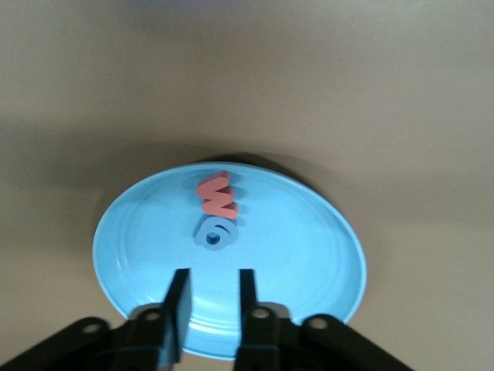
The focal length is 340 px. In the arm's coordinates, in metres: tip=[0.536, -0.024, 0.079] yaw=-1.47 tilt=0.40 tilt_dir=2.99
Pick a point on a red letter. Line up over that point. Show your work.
Red letter: pixel (217, 195)
Where the gripper would land: (230, 199)
Offset right in the image: about -0.009 m
Offset up in the image: about 0.002 m
Image right, in the arm's axes = (cos(yaw), sin(yaw)) = (cos(-1.47), sin(-1.47)) = (0.101, -0.995)
Image up, in the arm's axes = (-sin(yaw), cos(yaw)) = (0.995, 0.101)
Move = offset right * image right + offset up * image up = -0.009 * (0.101, -0.995) + 0.002 * (0.995, 0.101) = (0.001, 0.009) m
Target = tip + move = (0.536, -0.024) + (0.001, 0.009) = (0.537, -0.015) m
Distance to move = sqrt(0.001^2 + 0.009^2) = 0.009 m
Lined up before the move (within 0.02 m)? 0.009 < 0.02, so yes
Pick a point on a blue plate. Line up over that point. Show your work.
Blue plate: pixel (305, 258)
Where the gripper would land: (230, 199)
Offset right in the image: about 0.055 m
Offset up in the image: about -0.057 m
Image right, in the arm's axes = (cos(yaw), sin(yaw)) = (cos(-1.47), sin(-1.47)) = (0.101, -0.995)
Image up, in the arm's axes = (-sin(yaw), cos(yaw)) = (0.995, 0.101)
Move = offset right * image right + offset up * image up = 0.055 * (0.101, -0.995) + (-0.057) * (0.995, 0.101) = (-0.051, -0.060) m
Target = tip + move = (0.536, -0.024) + (-0.051, -0.060) = (0.485, -0.084) m
Distance to move = sqrt((-0.051)^2 + (-0.060)^2) = 0.079 m
Lined up before the move (within 0.02 m)? 0.079 >= 0.02, so no
